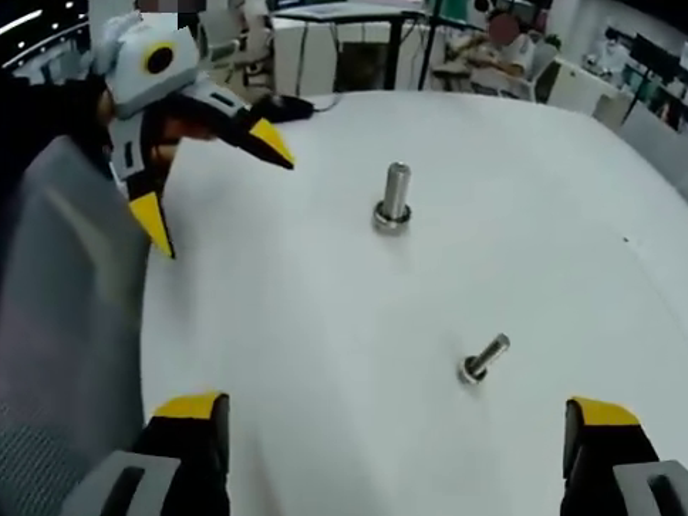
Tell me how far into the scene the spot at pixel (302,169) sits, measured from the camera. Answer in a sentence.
From the lens, the spot at pixel (302,169) is about 35.3 centimetres away.
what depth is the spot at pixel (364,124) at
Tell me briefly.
The spot at pixel (364,124) sits 43.9 centimetres from the camera.
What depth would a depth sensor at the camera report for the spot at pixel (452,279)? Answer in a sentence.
The camera sees the spot at pixel (452,279) at a depth of 25.0 centimetres.
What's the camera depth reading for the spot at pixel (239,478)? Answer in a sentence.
In this image, the depth of the spot at pixel (239,478) is roughly 14.8 centimetres.
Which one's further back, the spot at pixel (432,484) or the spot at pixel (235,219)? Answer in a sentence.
Between the spot at pixel (432,484) and the spot at pixel (235,219), the object deeper in the scene is the spot at pixel (235,219).
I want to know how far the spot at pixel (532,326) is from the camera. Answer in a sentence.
The z-distance from the camera to the spot at pixel (532,326) is 21.7 centimetres.
